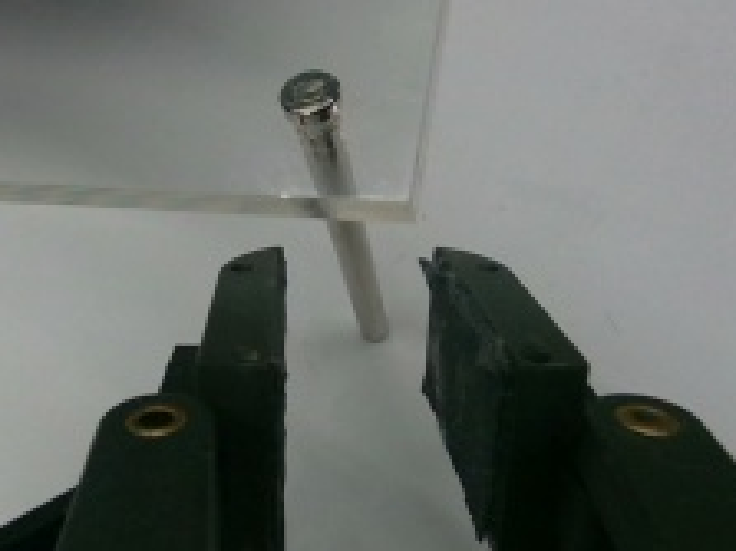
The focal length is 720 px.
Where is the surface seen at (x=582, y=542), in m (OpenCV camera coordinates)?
(0.020, 0.026, 0.071)

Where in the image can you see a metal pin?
(341, 199)

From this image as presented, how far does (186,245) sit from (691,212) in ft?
0.38

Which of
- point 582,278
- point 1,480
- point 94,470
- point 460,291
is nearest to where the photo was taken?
point 94,470

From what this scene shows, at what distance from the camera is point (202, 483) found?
0.06 m

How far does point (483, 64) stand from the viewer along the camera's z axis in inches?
7.67

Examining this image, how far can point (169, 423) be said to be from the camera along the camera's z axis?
6.8 centimetres

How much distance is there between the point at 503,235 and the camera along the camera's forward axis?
167 mm

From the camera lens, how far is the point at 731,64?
0.20 meters

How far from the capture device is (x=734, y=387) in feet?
0.49

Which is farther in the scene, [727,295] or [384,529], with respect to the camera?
[727,295]

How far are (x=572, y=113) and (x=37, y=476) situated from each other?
150 millimetres

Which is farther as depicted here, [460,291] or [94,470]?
[460,291]

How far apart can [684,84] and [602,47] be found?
2.3cm

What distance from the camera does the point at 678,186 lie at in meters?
0.18

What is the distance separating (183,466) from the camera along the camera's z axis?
0.06 metres

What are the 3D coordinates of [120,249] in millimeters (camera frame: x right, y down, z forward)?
(-57, -6, 159)
